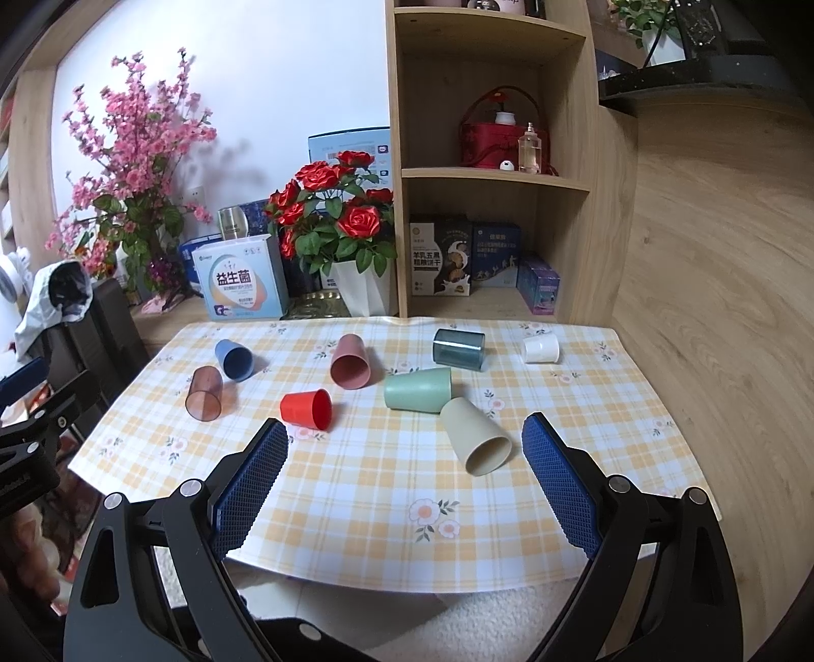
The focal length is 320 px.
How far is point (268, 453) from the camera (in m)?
0.094
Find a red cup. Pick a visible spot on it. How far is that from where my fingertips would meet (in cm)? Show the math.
Where the fingertips would meet: at (404, 425), depth ≈ 12.9 cm
Red cup: at (307, 408), depth ≈ 44.7 cm
Ahead = object depth - fingertip depth = 44.7 - 12.9 = 31.8 cm
Right of the fingertips ≈ -14.2 cm
Down from the fingertips ≈ 6.7 cm
Total distance = √(ahead² + right² + down²) = √(31.8² + (-14.2)² + 6.7²) = 35.5 cm
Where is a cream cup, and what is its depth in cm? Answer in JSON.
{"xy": [474, 437], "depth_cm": 37.9}
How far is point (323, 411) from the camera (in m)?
0.488
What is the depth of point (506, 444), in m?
0.395
